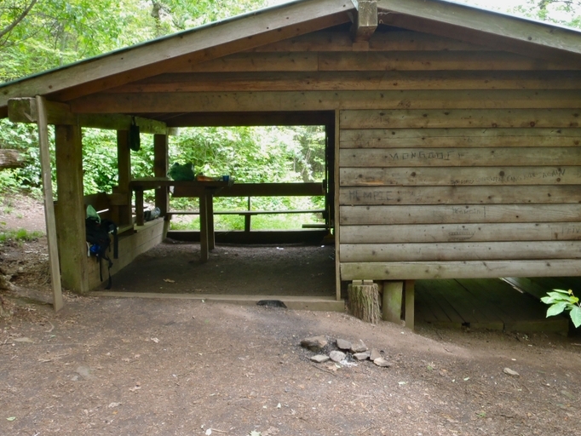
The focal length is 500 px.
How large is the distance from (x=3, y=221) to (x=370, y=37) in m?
8.19

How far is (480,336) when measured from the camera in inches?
247

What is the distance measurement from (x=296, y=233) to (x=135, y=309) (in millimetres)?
5169

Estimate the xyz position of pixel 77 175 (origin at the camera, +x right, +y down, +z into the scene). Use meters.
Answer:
(-2.52, -0.50, 6.00)

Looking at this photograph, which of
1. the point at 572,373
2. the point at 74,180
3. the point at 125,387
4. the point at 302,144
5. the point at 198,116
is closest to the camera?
the point at 125,387

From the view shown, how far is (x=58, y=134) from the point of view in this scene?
5.88 meters

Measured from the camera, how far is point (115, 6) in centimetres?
1265

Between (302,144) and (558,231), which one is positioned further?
(302,144)

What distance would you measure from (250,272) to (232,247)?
2.37 meters

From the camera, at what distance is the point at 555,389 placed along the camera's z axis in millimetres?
4555

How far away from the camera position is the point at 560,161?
5618 millimetres

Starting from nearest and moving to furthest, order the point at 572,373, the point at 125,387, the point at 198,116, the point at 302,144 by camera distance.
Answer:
1. the point at 125,387
2. the point at 572,373
3. the point at 198,116
4. the point at 302,144

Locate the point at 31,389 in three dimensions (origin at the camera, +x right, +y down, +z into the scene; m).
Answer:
(-1.94, 1.29, 3.79)

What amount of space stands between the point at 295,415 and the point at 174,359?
54.4 inches

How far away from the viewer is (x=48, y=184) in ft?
17.3

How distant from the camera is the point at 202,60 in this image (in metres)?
5.51

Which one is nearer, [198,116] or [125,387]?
[125,387]

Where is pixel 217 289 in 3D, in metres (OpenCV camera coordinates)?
(-0.99, 0.98, 6.84)

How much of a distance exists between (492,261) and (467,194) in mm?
832

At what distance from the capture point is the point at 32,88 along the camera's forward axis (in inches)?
203

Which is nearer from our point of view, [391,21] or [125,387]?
[125,387]

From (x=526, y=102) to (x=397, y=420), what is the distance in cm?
386

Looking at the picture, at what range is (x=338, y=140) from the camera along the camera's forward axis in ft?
18.5
